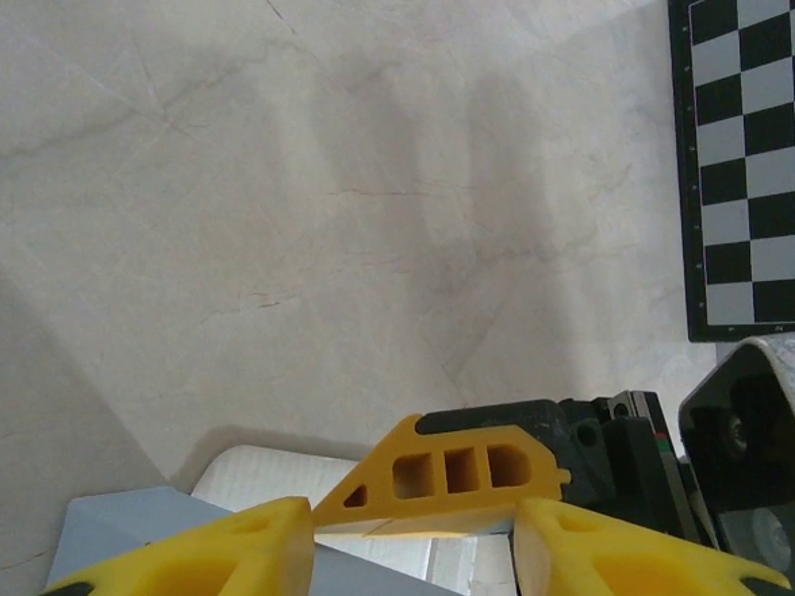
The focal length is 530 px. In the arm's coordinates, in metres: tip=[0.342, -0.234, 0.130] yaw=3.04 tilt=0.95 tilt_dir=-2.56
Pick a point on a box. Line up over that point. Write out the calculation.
Box: pixel (375, 595)
Going straight down, the gripper lands at: (154, 460)
Offset right in the image ≈ -0.001 m
Offset up in the image ≈ -0.013 m
Image right, in the arm's axes = (cos(yaw), sin(yaw)) = (cos(3.04), sin(3.04)) = (-0.995, 0.101)
Image up, in the arm's axes = (-sin(yaw), cos(yaw)) = (-0.101, -0.995)
Move = offset right · image right + offset up · image up = -0.001 · (-0.995, 0.101) + (-0.013) · (-0.101, -0.995) = (0.002, 0.013) m
New position = tip + move = (0.342, -0.234) + (0.002, 0.013) = (0.344, -0.221) m
Distance to move = √(0.002² + 0.013²) = 0.013 m
Lined up before moving (within 0.02 m)? 0.013 < 0.02, so yes
